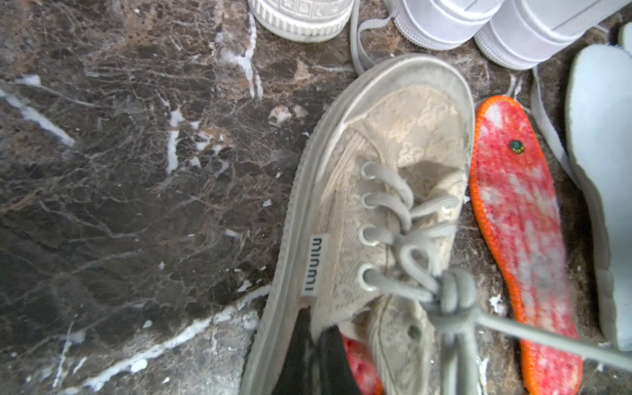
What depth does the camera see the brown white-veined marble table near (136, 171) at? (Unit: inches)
Around 5.3 inches.
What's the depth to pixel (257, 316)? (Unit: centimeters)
Around 14.1 centimeters.
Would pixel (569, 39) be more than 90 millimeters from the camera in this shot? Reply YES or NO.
YES.
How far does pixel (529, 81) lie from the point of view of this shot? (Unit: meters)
Around 0.212 meters.
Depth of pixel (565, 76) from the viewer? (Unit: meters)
Around 0.223 meters.
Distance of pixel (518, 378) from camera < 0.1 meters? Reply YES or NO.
NO.
